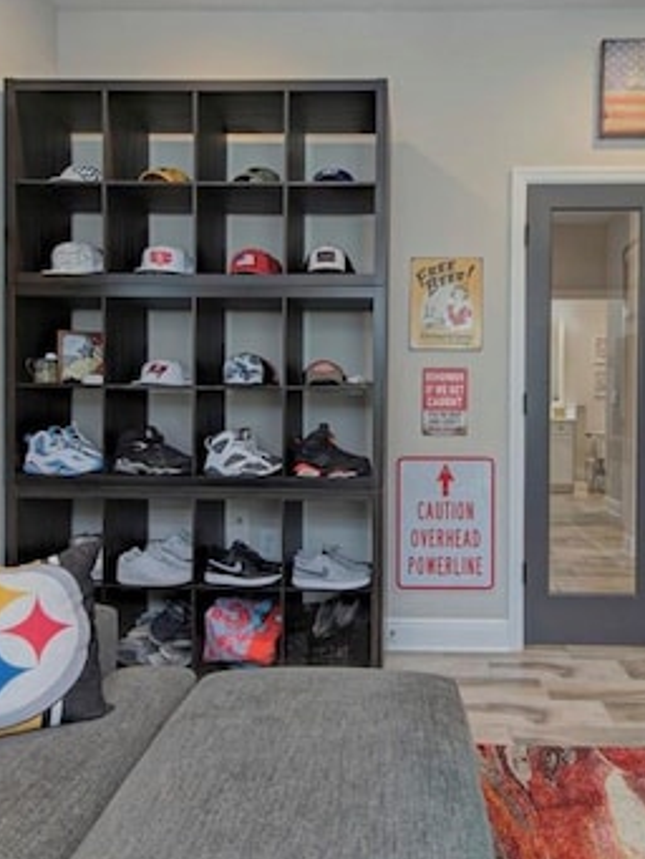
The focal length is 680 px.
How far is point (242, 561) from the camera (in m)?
2.615
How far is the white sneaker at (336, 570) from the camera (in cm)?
264.6
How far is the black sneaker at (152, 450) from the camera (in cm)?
262.1
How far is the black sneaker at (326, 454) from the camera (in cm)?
264.3
